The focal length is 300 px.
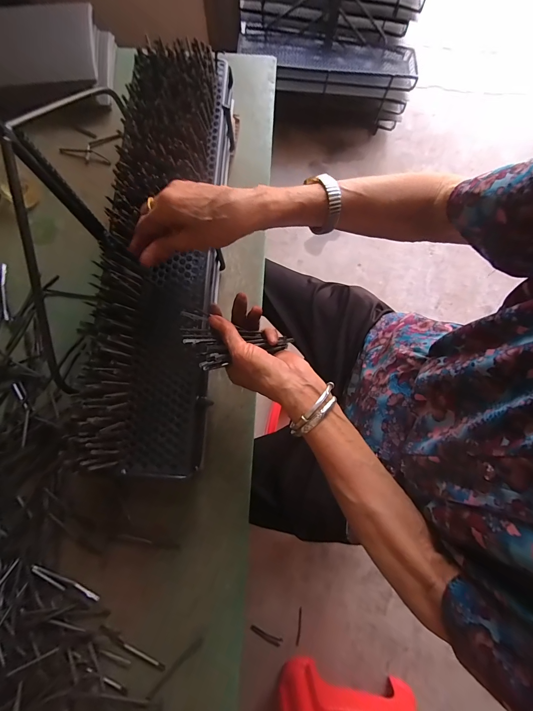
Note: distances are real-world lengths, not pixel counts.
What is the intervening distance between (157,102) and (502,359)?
0.503 m

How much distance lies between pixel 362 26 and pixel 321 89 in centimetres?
28.0

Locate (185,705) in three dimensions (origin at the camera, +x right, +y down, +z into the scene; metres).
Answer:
(-0.101, 0.438, 0.380)

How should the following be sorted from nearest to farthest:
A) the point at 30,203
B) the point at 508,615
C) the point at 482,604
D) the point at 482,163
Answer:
the point at 508,615 < the point at 482,604 < the point at 30,203 < the point at 482,163

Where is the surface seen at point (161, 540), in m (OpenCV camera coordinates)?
(-0.143, 0.253, 0.415)

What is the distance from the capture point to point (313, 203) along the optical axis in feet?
1.018

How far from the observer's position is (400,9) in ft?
3.488

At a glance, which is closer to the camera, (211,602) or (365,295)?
(211,602)

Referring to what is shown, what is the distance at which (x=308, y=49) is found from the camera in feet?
3.932

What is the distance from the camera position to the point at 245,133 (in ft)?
1.779

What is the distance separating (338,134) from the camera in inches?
51.97

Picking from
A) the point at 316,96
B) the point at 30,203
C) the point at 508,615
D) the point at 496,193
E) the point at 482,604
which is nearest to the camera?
the point at 508,615

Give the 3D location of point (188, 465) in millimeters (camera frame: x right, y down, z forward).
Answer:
(-95, 133, 366)

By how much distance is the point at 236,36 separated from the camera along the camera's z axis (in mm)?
1149

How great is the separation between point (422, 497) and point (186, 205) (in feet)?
1.213

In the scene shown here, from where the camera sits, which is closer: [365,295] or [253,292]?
[253,292]

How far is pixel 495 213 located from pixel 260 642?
117.8 cm

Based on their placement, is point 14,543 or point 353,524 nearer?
point 353,524

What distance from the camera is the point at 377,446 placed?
0.379 meters

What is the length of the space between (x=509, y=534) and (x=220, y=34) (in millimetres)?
1636

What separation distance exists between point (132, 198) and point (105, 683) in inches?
23.89

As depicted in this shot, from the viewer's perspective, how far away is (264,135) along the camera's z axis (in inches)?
21.64

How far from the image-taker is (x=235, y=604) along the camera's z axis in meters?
0.398
